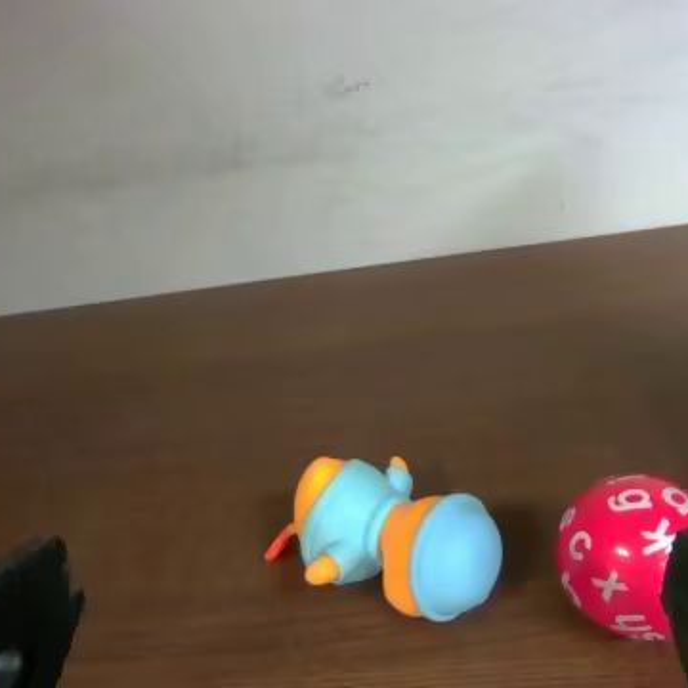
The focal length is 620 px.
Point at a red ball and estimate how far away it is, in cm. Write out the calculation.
Location: (623, 522)
Endpoints: (595, 619), (664, 481)
Apparent span = sqrt((664 - 595)^2 + (619 - 481)^2) = 154 px
True span: about 6.1 cm
Depth = focal length * true span / apparent span = 620 * 6.1 / 154 = 24.6 cm
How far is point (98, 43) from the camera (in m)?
0.532
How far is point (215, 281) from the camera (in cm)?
64.0
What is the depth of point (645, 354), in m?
0.426
